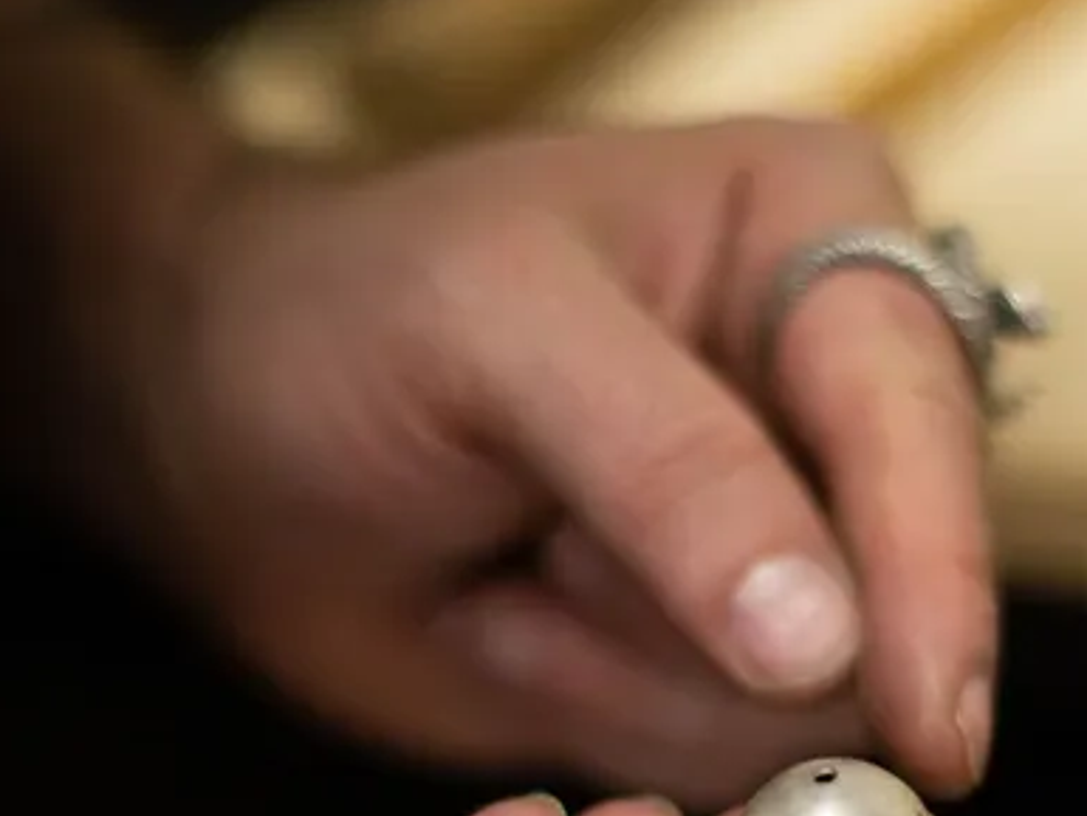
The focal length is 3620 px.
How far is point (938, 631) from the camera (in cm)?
35.7
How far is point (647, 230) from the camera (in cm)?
40.0
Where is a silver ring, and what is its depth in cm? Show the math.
Pixel: (935, 280)
Opposite edges: (780, 266), (1048, 326)
Apparent size = √((1048 - 780)² + (326 - 266)²) = 275 px
Physical size ≈ 3.0 cm
Depth = focal length × physical size / apparent size = 3620 × 3.0 / 275 = 39.5 cm
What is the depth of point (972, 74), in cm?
52.2
